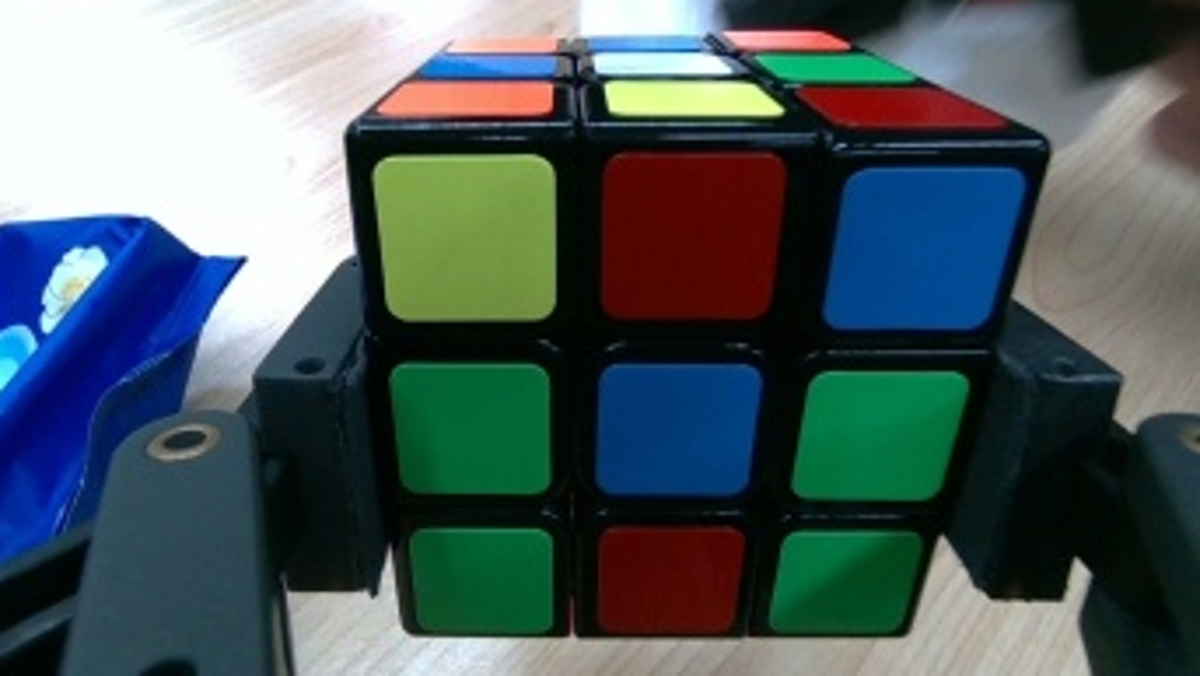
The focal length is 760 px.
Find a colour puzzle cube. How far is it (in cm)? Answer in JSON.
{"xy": [694, 225], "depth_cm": 6.8}
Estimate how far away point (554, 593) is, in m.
0.084
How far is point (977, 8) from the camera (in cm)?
15.3
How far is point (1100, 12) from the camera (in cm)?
14.5
